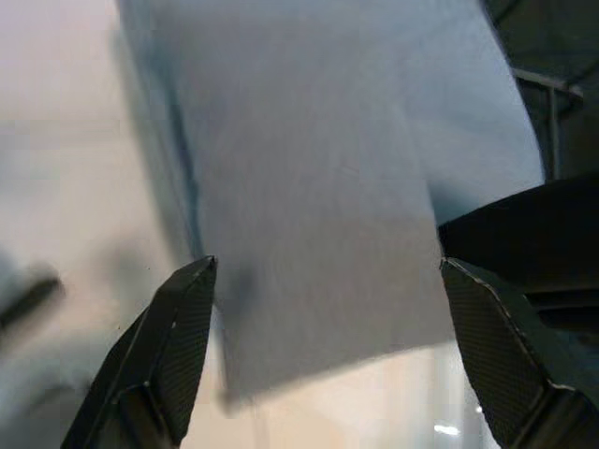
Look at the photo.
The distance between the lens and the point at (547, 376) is 2.6 inches.
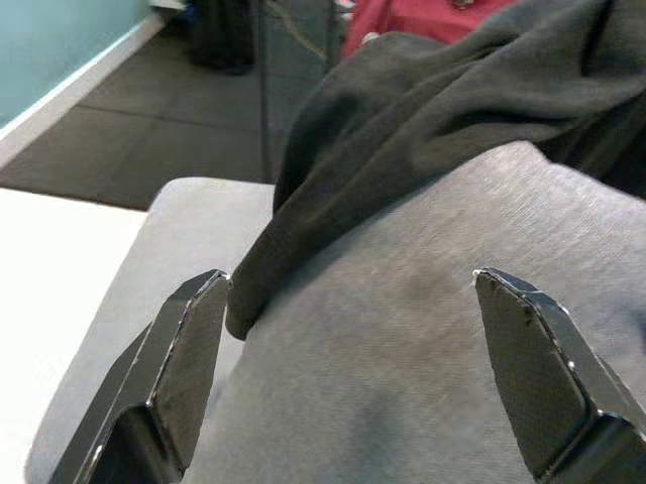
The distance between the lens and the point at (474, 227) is 6.4 inches.
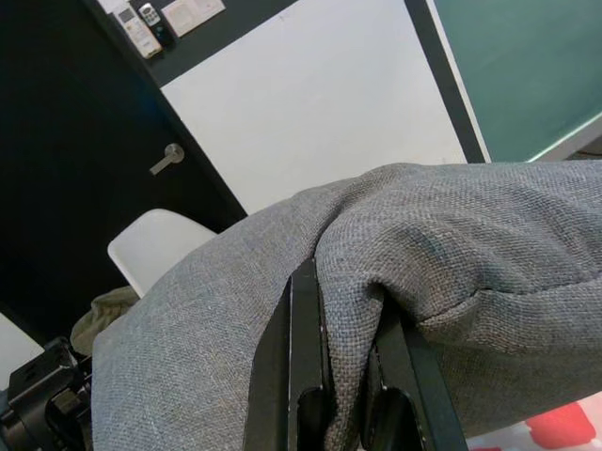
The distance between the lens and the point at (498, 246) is 3.6 inches.
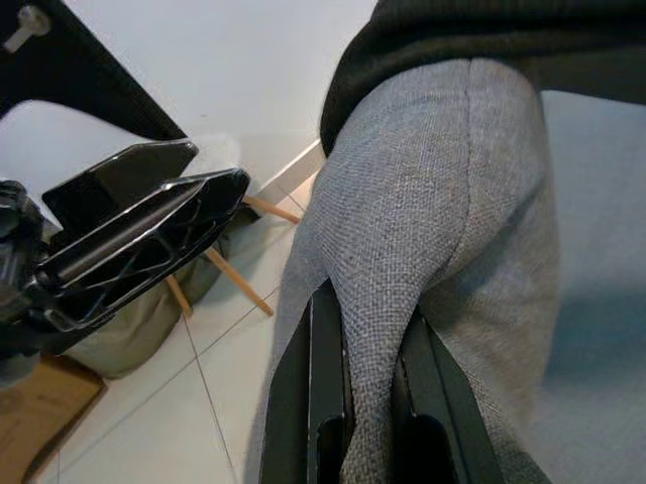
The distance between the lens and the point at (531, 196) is 4.4 inches.
